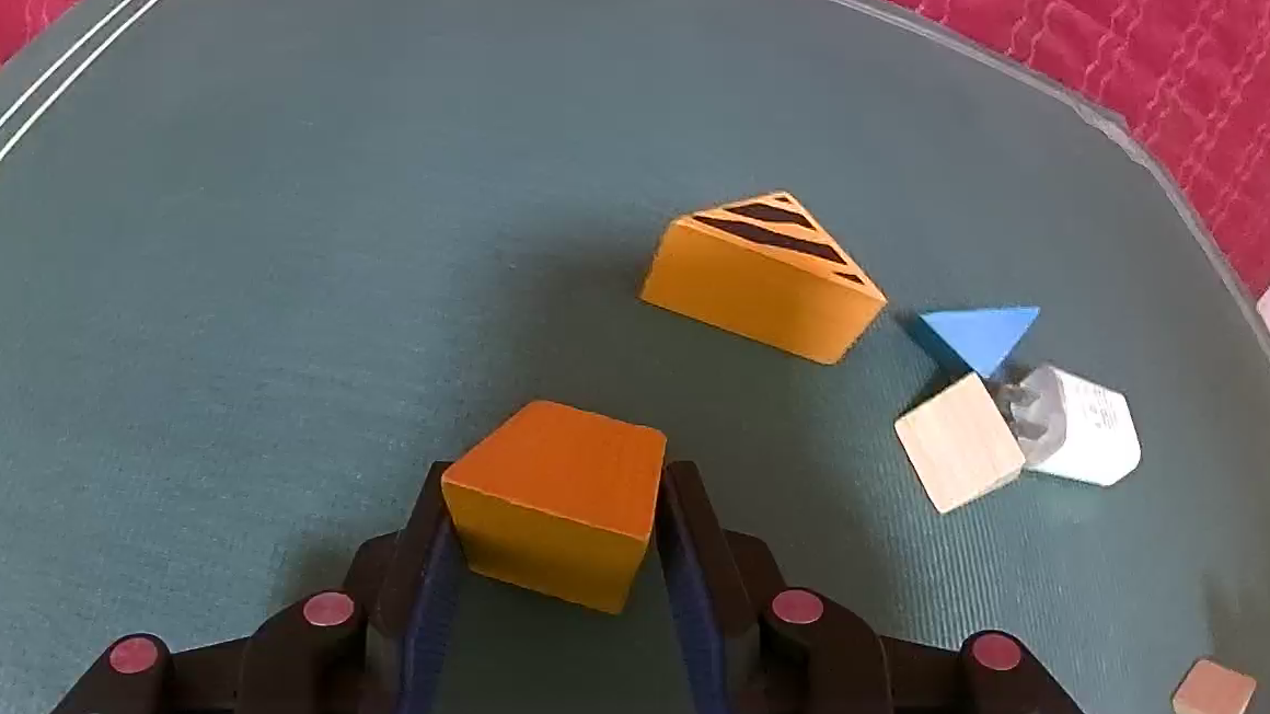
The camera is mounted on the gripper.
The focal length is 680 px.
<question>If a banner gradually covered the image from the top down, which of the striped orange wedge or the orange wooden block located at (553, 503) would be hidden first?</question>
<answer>the striped orange wedge</answer>
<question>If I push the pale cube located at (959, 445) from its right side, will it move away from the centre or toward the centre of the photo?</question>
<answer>toward the centre</answer>
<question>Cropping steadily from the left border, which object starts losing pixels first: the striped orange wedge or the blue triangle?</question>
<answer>the striped orange wedge</answer>
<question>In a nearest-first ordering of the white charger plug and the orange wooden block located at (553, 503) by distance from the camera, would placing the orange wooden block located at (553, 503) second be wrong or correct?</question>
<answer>wrong</answer>
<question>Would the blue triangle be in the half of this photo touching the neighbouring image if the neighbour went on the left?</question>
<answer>no</answer>
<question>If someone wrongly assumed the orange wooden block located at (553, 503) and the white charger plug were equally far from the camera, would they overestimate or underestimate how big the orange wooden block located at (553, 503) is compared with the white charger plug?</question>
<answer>overestimate</answer>
